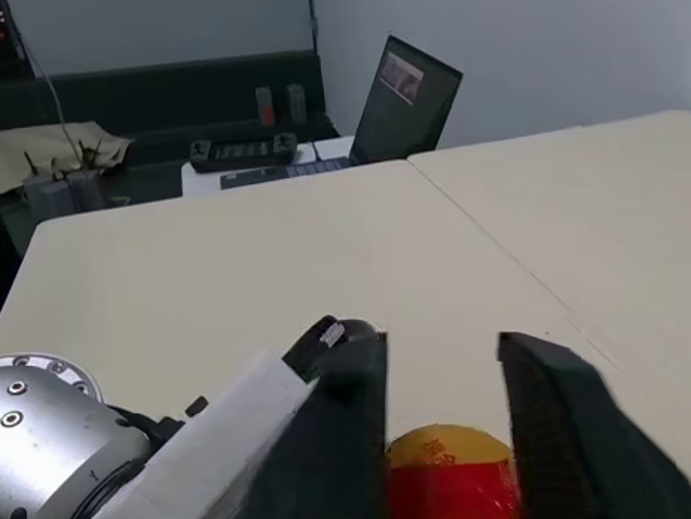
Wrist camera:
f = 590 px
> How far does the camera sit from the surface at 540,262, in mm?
452 mm
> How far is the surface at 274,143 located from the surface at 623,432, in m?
1.08 m
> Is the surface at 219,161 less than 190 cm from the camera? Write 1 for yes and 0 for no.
1
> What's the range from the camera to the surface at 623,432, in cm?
6 cm
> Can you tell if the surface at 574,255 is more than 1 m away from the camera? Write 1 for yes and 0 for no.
0
